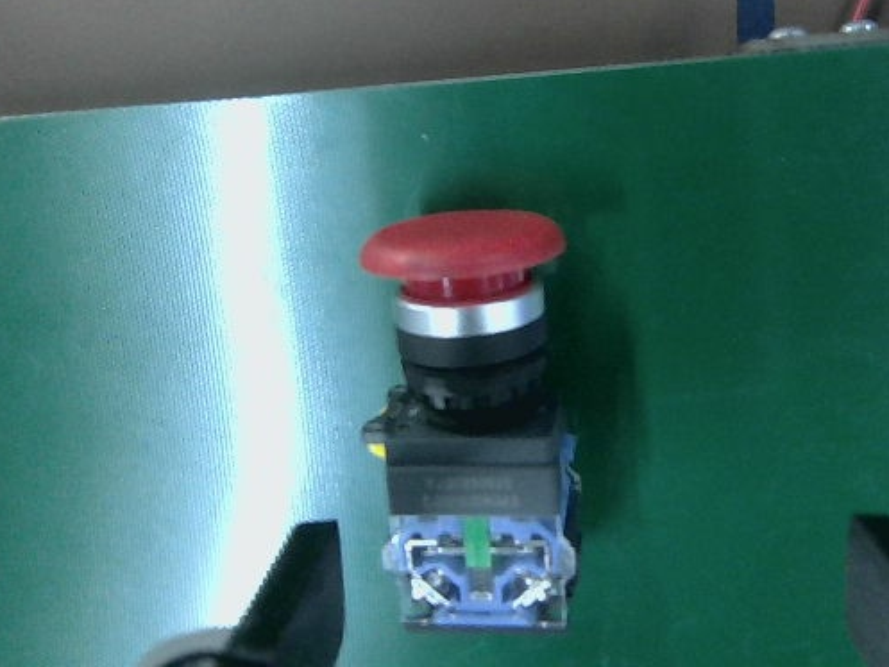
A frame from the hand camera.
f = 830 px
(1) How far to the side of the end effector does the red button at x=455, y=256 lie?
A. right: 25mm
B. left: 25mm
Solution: B. left: 25mm
